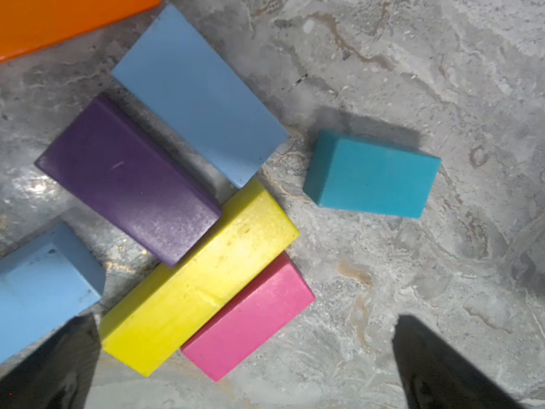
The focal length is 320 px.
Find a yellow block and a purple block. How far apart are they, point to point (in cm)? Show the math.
Yellow block: at (178, 298), depth: about 13.0 cm
Purple block: at (109, 165), depth: about 10.5 cm
Offset in the image plane: about 5.5 cm
Depth offset = 13.0 - 10.5 = 2.5 cm
Distance = sqrt(offset in the image plane^2 + depth offset^2) = sqrt(5.5^2 + 2.5^2) = 6.0 cm
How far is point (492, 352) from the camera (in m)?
0.233
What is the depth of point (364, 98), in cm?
14.3
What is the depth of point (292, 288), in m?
0.145
